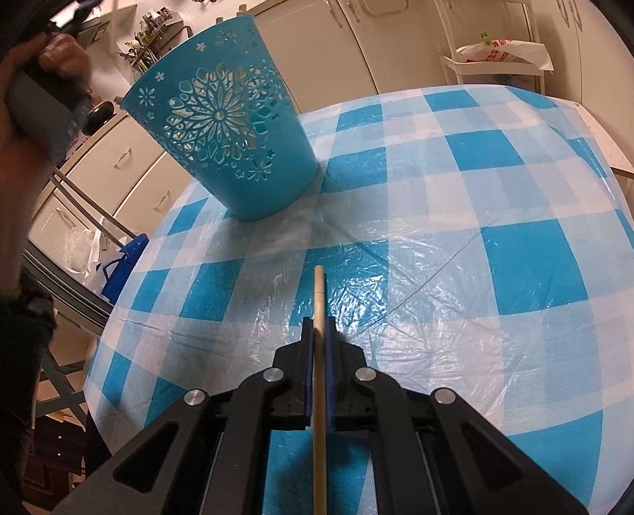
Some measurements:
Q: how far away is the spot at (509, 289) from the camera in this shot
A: 0.096 m
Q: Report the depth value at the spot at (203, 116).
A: 0.135 m
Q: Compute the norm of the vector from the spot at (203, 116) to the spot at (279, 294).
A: 0.129 m
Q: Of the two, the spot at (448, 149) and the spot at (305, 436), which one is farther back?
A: the spot at (448, 149)
